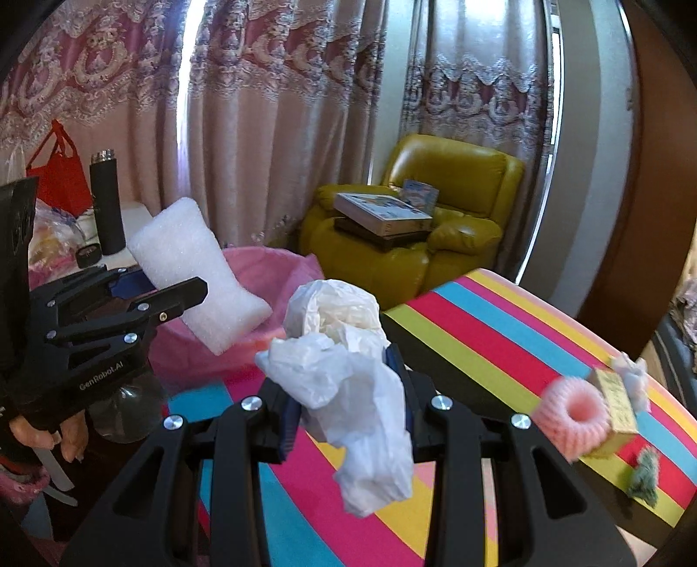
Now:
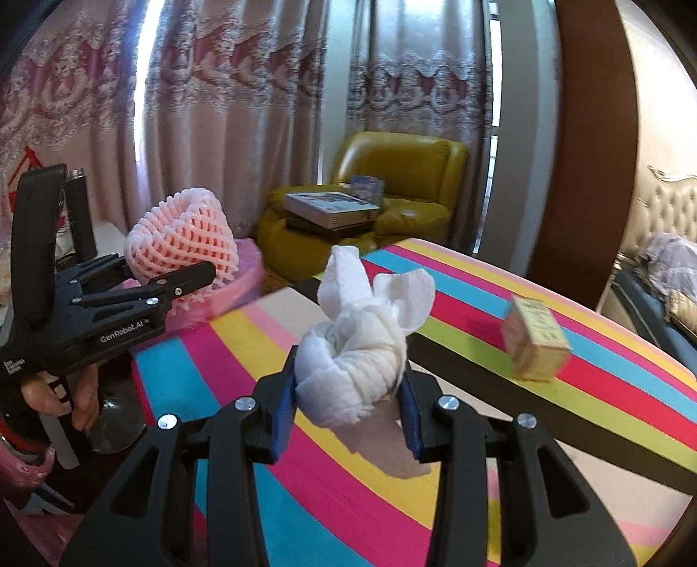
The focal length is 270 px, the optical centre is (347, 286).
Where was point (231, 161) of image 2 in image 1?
[279, 151]
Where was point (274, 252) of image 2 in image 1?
[318, 252]
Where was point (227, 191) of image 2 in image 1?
[273, 182]
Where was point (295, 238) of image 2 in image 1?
[342, 240]
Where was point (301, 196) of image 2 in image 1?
[352, 197]
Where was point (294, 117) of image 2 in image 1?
[348, 112]
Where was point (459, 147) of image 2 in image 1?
[515, 163]
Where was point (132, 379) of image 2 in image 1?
hidden
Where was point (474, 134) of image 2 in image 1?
[532, 151]
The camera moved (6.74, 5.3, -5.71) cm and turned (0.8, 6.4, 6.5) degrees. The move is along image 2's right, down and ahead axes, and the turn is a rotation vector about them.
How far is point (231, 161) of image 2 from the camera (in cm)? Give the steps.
Match in image 1: (279, 151)
Lens distortion: too large to triangulate
Depth by eye: about 118.1 cm
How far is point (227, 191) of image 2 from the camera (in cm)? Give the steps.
Match in image 1: (273, 182)
Lens distortion: too large to triangulate
Depth by eye: about 124.0 cm
